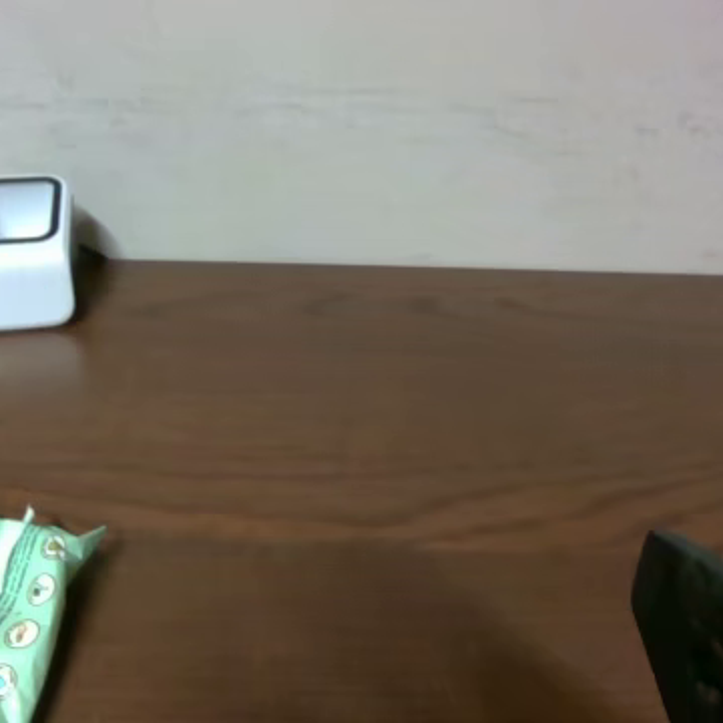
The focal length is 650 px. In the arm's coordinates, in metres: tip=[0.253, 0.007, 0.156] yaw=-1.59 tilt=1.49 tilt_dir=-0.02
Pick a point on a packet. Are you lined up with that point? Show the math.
Packet: pixel (31, 555)
Spot straight below the gripper: below the image
Gap right in the image ≈ -0.112 m
Gap up in the image ≈ 0.132 m
Image right, in the arm's axes = (cos(yaw), sin(yaw)) = (cos(-1.59), sin(-1.59)) = (-0.019, -1.000)
Image up, in the arm's axes = (-sin(yaw), cos(yaw)) = (1.000, -0.019)
Move = gap right × image right + gap up × image up = -0.112 × (-0.019, -1.000) + 0.132 × (1.000, -0.019) = (0.134, 0.109) m
Goal = tip + move = (0.253, 0.007) + (0.134, 0.109) = (0.387, 0.116) m
Length of the move = √(0.134² + 0.109²) = 0.173 m
Lined up (within 0.02 m)? 0.173 ≥ 0.02, so no
